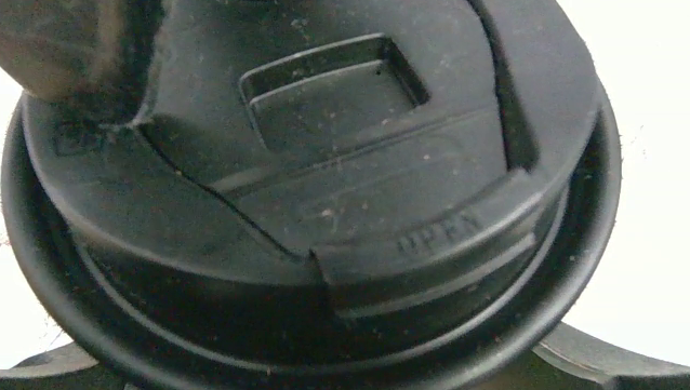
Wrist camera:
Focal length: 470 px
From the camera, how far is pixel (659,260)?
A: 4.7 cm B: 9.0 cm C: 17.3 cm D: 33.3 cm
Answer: C: 17.3 cm
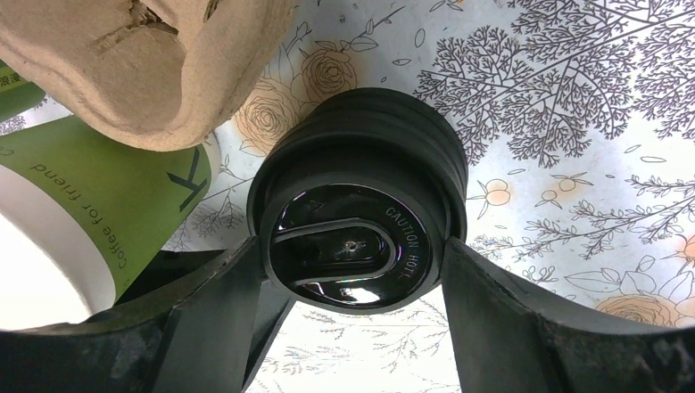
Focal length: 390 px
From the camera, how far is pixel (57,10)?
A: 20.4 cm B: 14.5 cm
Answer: B: 14.5 cm
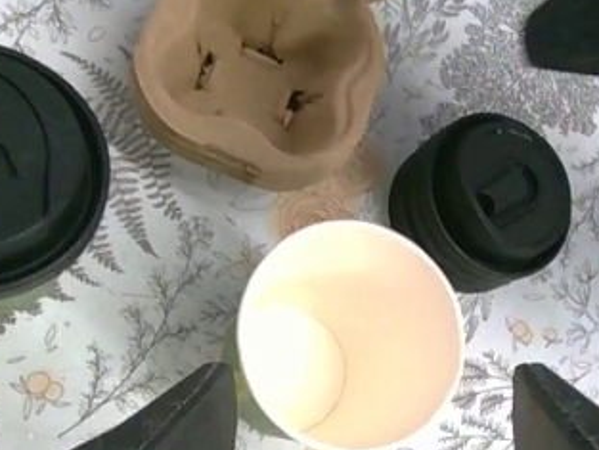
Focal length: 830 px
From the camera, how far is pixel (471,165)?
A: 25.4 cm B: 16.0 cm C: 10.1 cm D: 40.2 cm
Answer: D: 40.2 cm
